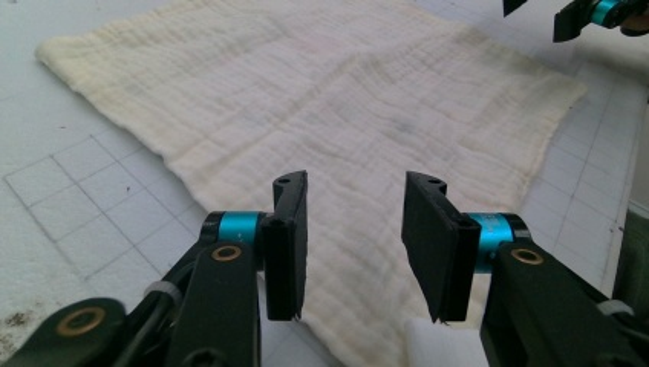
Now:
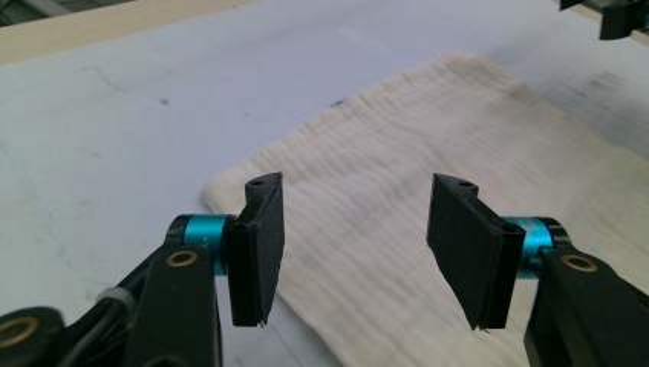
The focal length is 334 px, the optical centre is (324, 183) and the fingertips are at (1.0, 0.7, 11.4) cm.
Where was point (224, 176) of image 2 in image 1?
[62, 41]
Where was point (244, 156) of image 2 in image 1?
[86, 29]
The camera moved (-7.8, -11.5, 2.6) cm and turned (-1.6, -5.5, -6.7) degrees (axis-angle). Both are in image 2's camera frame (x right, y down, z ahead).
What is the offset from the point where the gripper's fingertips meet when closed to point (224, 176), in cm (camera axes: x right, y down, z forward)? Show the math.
In image 1: (62, 41)
Lens distortion: small
Without the rotation = (62, 41) rotated by (1.6, 5.5, 6.7) degrees = (125, 13)
Shift in y = 13 - 176 = -163 px
Pixels from centre = 13 - 183 = -170 px
Depth = (focal length * move down - pixels from centre * move ahead) / shift = (334 * (-11.5) - (-170) * 2.6) / (-163) = (-3841 - (-442)) / (-163) = -3399 / (-163) = 20.9 cm
Right of the camera = (x - centre x) * depth / focal length = (224 - 324) * 20.9 / 334 = -6.3 cm
Down from the camera = (y - centre y) * depth / focal length = (176 - 183) * 20.9 / 334 = -0.4 cm
Offset = (right, down, depth) - fingertips = (-6.3, -0.4, 20.9) - (1.0, 0.7, 11.4) = (-7.3, -1.1, 9.5) cm
Between the fingers? no
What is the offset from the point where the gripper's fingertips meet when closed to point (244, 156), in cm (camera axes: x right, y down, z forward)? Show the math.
In image 1: (86, 29)
Lens distortion: small
Without the rotation = (86, 29) rotated by (1.6, 5.5, 6.7) degrees = (147, 3)
Shift in y = 3 - 156 = -153 px
Pixels from centre = 3 - 183 = -180 px
Depth = (focal length * move down - pixels from centre * move ahead) / shift = (334 * (-11.5) - (-180) * 2.6) / (-153) = (-3841 - (-468)) / (-153) = -3373 / (-153) = 22.0 cm
Right of the camera = (x - centre x) * depth / focal length = (244 - 324) * 22.0 / 334 = -5.3 cm
Down from the camera = (y - centre y) * depth / focal length = (156 - 183) * 22.0 / 334 = -1.8 cm
Offset = (right, down, depth) - fingertips = (-5.3, -1.8, 22.0) - (1.0, 0.7, 11.4) = (-6.3, -2.5, 10.6) cm
Between the fingers? no
